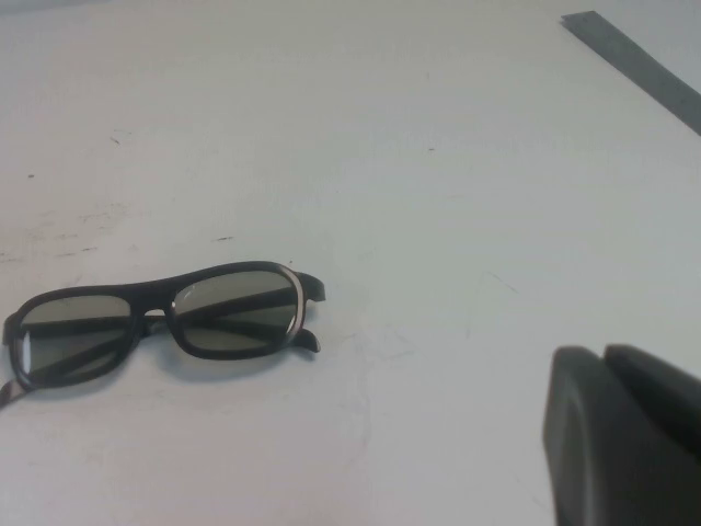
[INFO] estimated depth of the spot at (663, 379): 10.0 centimeters
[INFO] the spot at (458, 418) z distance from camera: 26.9 centimeters
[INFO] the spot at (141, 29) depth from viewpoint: 60.0 centimeters
